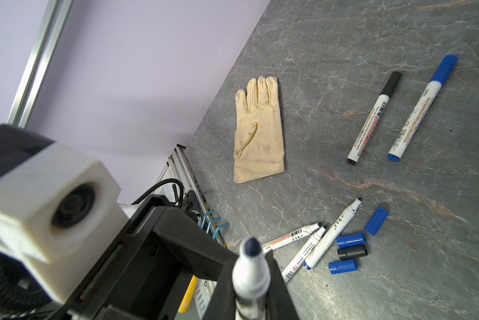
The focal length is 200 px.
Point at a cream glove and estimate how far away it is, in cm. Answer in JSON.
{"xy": [258, 132], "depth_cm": 44.3}
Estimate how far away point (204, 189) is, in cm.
53.4
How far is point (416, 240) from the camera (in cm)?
22.7
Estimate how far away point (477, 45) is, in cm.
23.7
